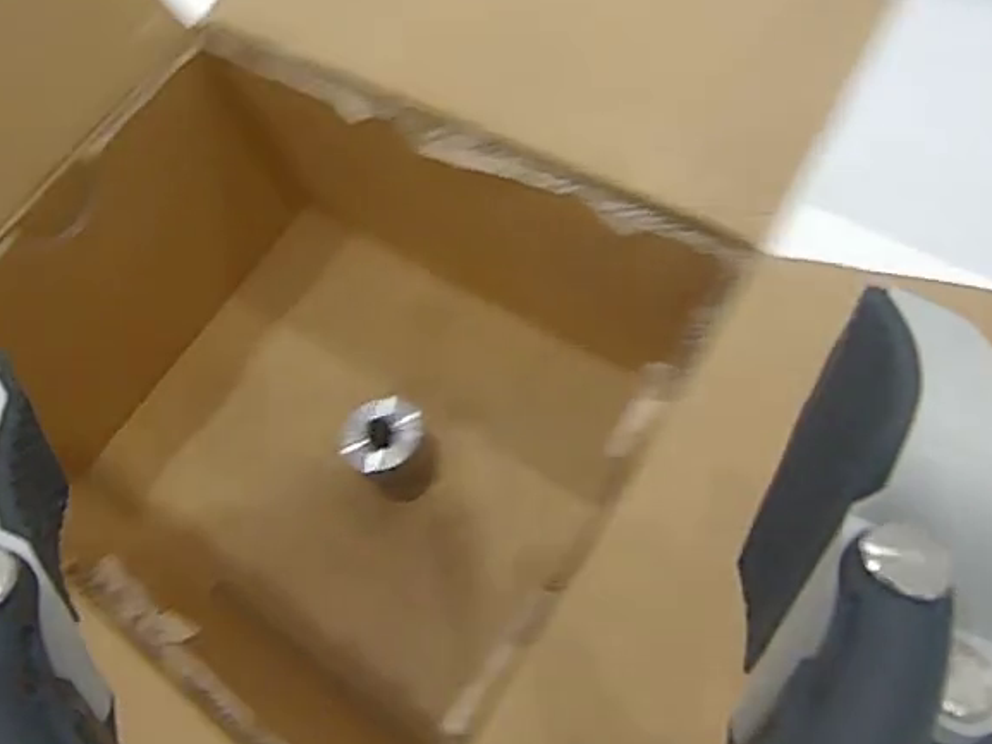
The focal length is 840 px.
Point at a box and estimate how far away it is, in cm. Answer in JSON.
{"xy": [473, 148], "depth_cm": 35.6}
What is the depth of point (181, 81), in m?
0.43
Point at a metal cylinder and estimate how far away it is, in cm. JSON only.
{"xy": [389, 444], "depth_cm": 41.8}
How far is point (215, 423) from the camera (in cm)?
48.2
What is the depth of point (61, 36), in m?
0.40
